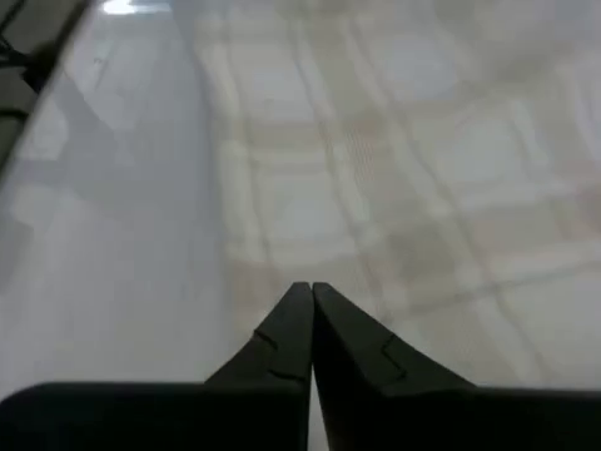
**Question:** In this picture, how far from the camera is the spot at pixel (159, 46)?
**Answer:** ~27.2 centimetres

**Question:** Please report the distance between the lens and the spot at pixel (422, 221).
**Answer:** ~17.2 centimetres

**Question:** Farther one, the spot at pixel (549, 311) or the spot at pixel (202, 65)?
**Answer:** The spot at pixel (202, 65)

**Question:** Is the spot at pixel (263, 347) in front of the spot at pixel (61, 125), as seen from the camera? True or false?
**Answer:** True

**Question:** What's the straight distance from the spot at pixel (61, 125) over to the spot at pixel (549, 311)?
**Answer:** ~27.1 centimetres

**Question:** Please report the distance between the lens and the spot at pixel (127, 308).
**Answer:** ~17.2 centimetres

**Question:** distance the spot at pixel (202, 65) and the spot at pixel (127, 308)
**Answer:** ~15.9 centimetres

